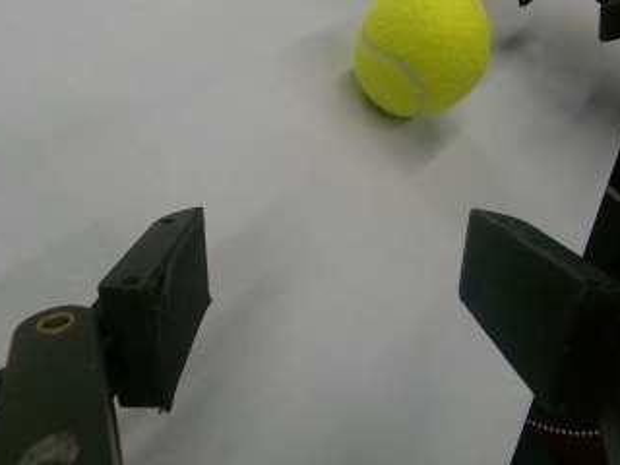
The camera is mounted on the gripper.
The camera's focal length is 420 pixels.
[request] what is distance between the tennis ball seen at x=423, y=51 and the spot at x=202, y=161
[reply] About 10.9 cm.
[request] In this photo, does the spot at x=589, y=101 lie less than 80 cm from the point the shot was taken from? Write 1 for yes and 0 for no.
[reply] 1
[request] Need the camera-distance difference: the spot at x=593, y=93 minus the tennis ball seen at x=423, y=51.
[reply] About 15.9 cm.
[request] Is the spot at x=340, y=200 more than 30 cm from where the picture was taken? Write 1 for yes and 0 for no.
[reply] 0
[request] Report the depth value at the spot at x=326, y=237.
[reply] About 18.1 cm.
